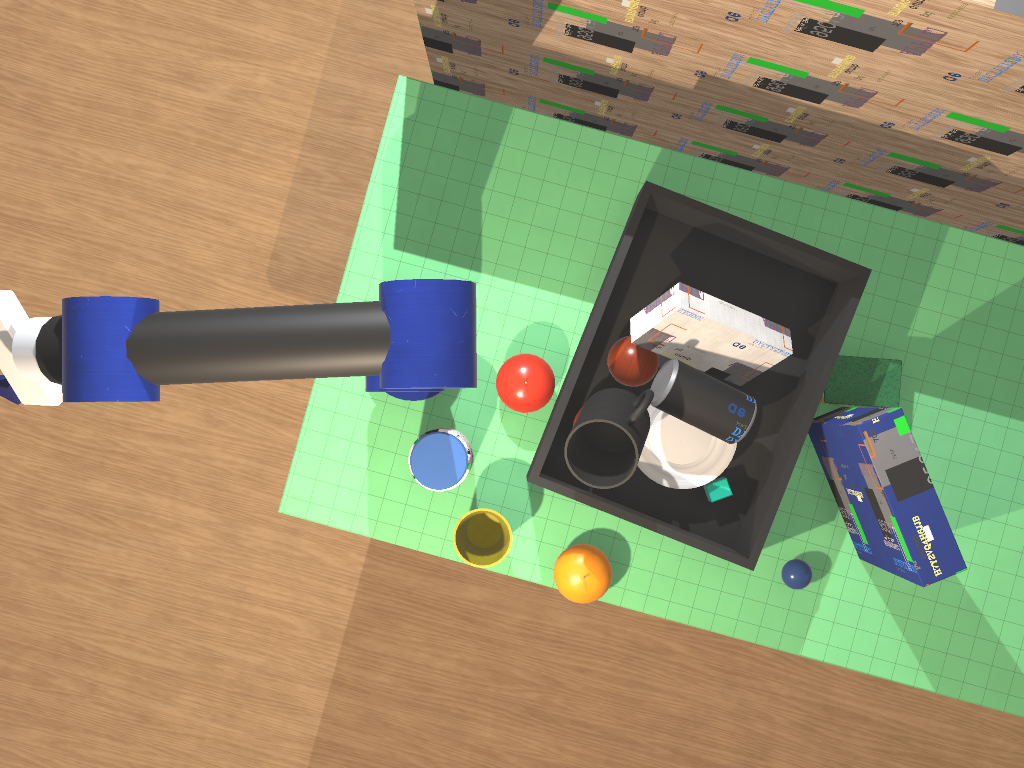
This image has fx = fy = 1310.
the sponge seen at x=864, y=382 depth estimate:
5.6 feet
the box seen at x=886, y=493 depth:
4.8 feet
measured distance the ball seen at x=632, y=363 to the sponge seen at x=864, y=382:
1.0 feet
the ball seen at x=632, y=363 width:
0.2 feet
